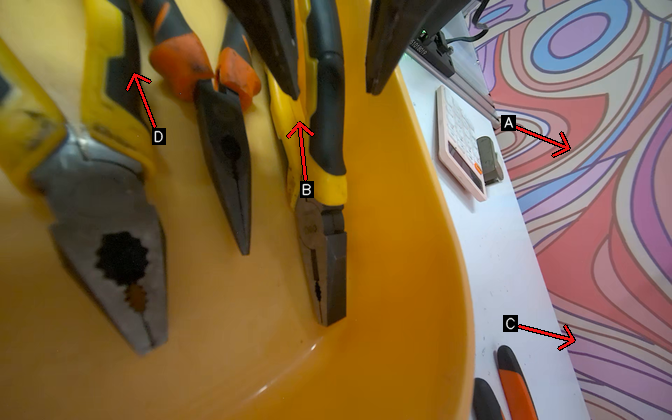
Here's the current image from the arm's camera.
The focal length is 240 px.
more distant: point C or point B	point C
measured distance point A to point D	59.3 cm
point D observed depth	8.2 cm
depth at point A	41.7 cm
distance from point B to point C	56.1 cm
